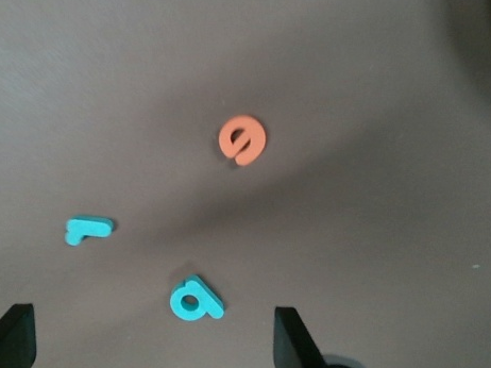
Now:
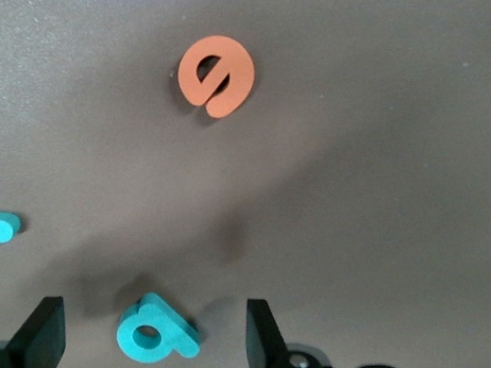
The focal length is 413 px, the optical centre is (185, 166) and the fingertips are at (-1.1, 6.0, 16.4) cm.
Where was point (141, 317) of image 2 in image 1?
[187, 289]
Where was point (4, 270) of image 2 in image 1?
[101, 254]
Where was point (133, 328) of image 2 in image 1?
[181, 296]
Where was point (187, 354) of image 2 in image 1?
[215, 316]
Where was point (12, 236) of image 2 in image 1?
[109, 233]
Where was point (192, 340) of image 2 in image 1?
[219, 307]
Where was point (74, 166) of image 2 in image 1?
[149, 190]
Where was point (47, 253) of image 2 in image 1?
[129, 245]
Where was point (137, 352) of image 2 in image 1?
[182, 313]
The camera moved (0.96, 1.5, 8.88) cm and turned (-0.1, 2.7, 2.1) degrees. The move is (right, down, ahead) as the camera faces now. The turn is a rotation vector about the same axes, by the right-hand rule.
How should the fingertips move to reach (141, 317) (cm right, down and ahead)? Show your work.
Same point in image 1: (187, 289)
Lens distortion: small
Without the rotation = (187, 289) rotated by (0.1, -2.7, -2.1) degrees = (172, 288)
Parallax in x = 172 - 141 = 31 px
Pixels from centre = 172 - 185 = -13 px
Depth = (focal length * move right - pixels from centre * move ahead) / parallax = (413 * 0.96 - (-13) * 8.88) / 31 = (396.48 - (-115.44)) / 31 = 511.92 / 31 = 16.5 cm
Right of the camera = (x - centre x) * depth / focal length = (141 - 185) * 16.5 / 413 = -1.8 cm
Down from the camera = (y - centre y) * depth / focal length = (317 - 166) * 16.5 / 413 = 6.0 cm
From the fingertips = (right, down, depth) - fingertips = (-1.8, 6.0, 16.5) - (-1.1, 6.0, 16.4) = (-0.7, 0.0, 0.1) cm
Would the fingertips close on that exact spot? yes
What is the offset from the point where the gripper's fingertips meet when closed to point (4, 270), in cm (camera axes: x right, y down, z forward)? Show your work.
Same point in image 1: (101, 254)
Lens distortion: small
Without the rotation = (101, 254) rotated by (0.1, -2.7, -2.1) degrees = (84, 258)
Parallax in x = 84 - 4 = 80 px
Pixels from centre = 84 - 185 = -101 px
Depth = (focal length * move right - pixels from centre * move ahead) / parallax = (413 * 0.96 - (-101) * 8.88) / 80 = (396.48 - (-896.88)) / 80 = 1293.36 / 80 = 16.2 cm
Right of the camera = (x - centre x) * depth / focal length = (4 - 185) * 16.2 / 413 = -7.1 cm
Down from the camera = (y - centre y) * depth / focal length = (270 - 166) * 16.2 / 413 = 4.1 cm
From the fingertips = (right, down, depth) - fingertips = (-7.1, 4.1, 16.2) - (-1.1, 6.0, 16.4) = (-6.0, -1.9, -0.2) cm
Would the fingertips close on that exact spot? no
